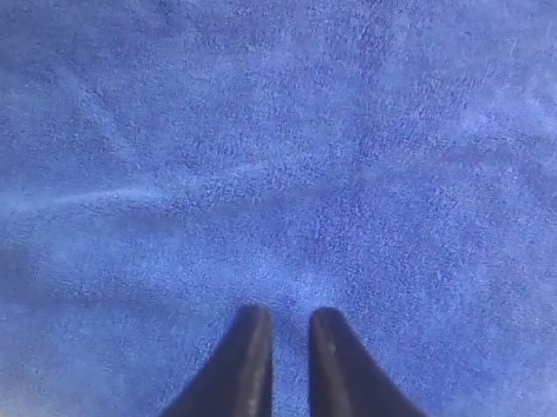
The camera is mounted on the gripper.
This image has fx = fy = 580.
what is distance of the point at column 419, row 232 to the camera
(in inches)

8.4

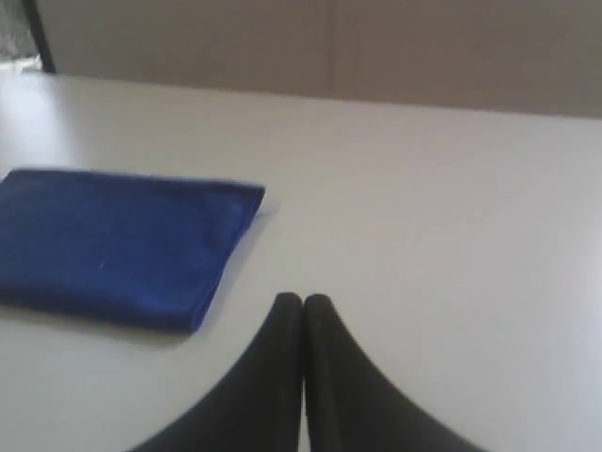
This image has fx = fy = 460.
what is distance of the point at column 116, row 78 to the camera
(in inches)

33.0

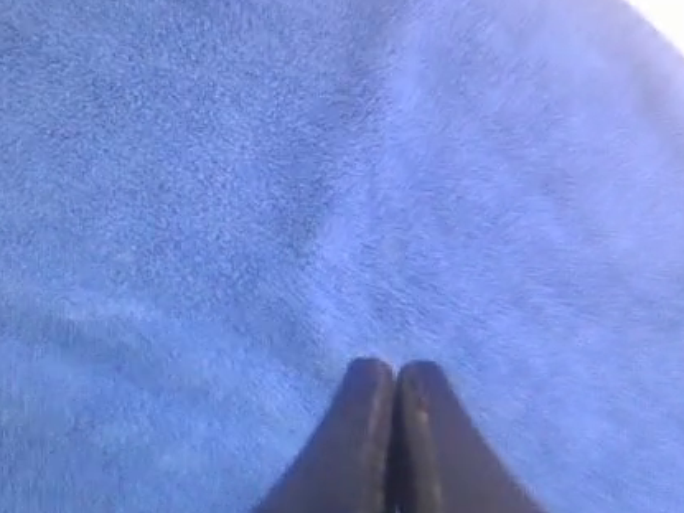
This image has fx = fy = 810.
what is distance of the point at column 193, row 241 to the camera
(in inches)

7.6

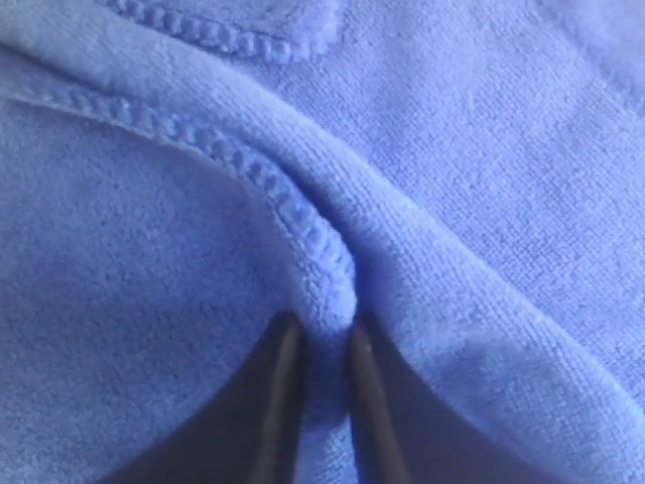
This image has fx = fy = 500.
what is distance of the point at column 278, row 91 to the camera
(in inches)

4.8

